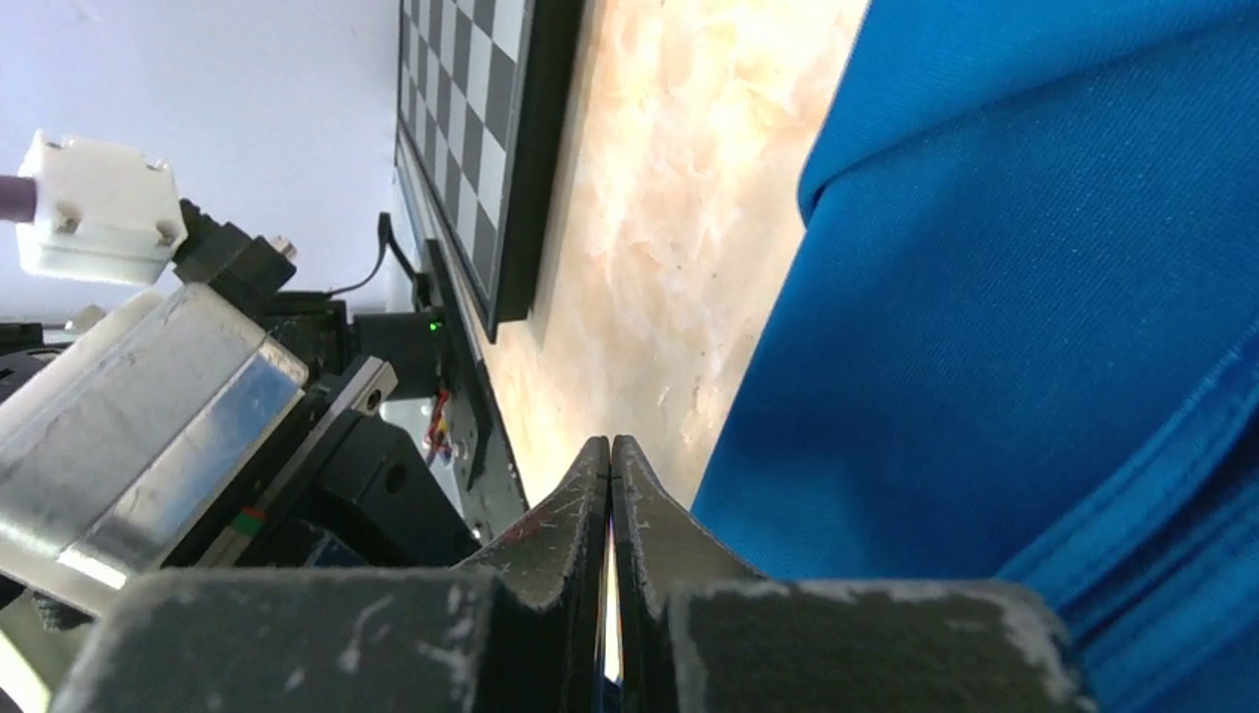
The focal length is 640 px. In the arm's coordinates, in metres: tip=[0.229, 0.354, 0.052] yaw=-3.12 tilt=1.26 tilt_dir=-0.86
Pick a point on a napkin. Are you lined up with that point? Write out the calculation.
Napkin: pixel (1010, 297)
Going straight down, the gripper lands at: (709, 441)
Offset right in the picture: about 0.076 m
Offset up in the picture: about 0.032 m
Picture right, in the arm's axes = (cos(yaw), sin(yaw)) = (cos(-3.12), sin(-3.12)) = (-1.000, -0.022)
Picture up, in the arm's axes = (-sin(yaw), cos(yaw)) = (0.022, -1.000)
Move = offset right * picture right + offset up * picture up = 0.076 * (-1.000, -0.022) + 0.032 * (0.022, -1.000) = (-0.075, -0.034) m
Goal = tip + move = (0.229, 0.354) + (-0.075, -0.034) = (0.154, 0.320) m
Distance to move = sqrt((-0.075)^2 + (-0.034)^2) = 0.082 m
Lined up (within 0.02 m)? 0.082 >= 0.02, so no
